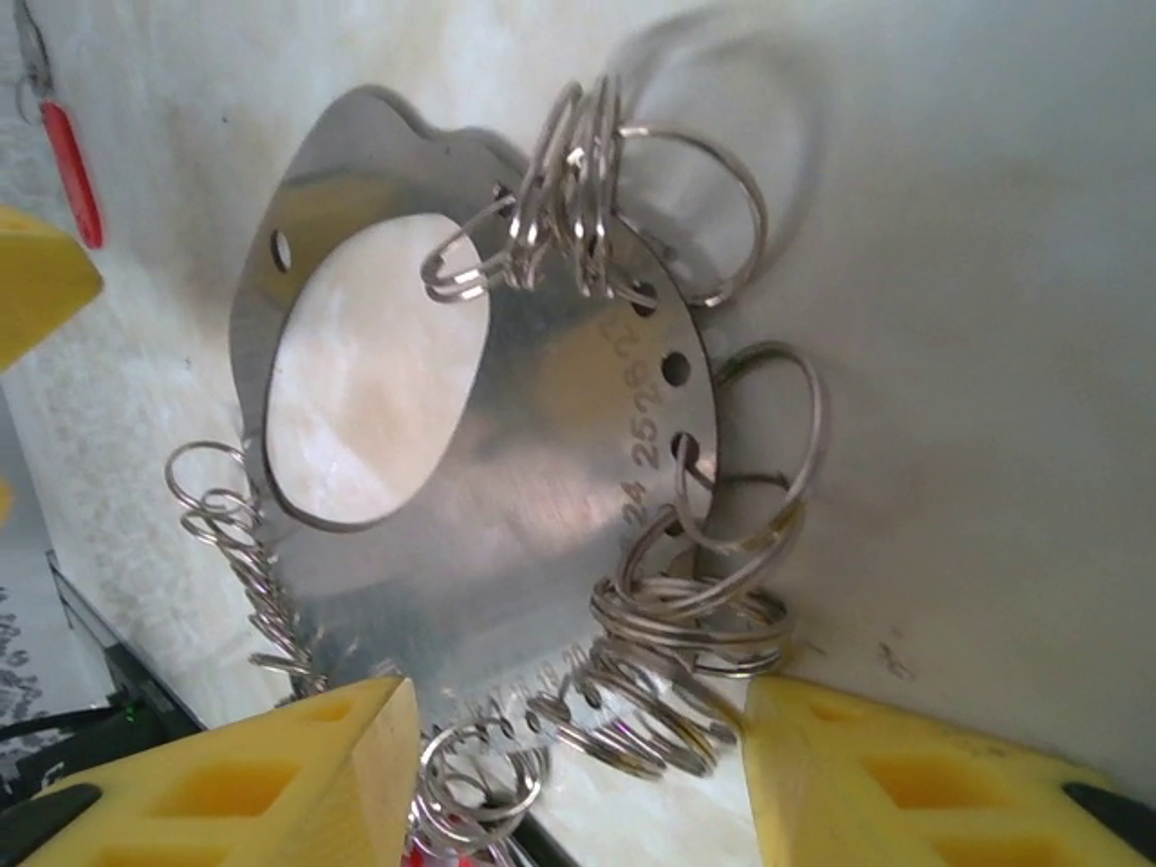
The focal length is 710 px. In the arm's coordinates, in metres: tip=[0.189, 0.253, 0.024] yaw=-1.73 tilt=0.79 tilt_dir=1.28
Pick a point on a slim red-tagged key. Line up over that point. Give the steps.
Slim red-tagged key: pixel (69, 172)
Going straight down, the gripper lands at: (632, 674)
Error right in the image: about -0.256 m
Error up in the image: about 0.067 m
Image right, in the arm's axes = (cos(yaw), sin(yaw)) = (cos(-1.73), sin(-1.73)) = (-0.159, -0.987)
Image up, in the arm's axes = (-sin(yaw), cos(yaw)) = (0.987, -0.159)
Move = error right * image right + error up * image up = -0.256 * (-0.159, -0.987) + 0.067 * (0.987, -0.159) = (0.107, 0.242) m
New position = tip + move = (0.189, 0.253) + (0.107, 0.242) = (0.296, 0.495) m
Distance to move = sqrt(0.107^2 + 0.242^2) = 0.265 m
Lined up before moving (within 0.02 m)? 0.265 >= 0.02, so no
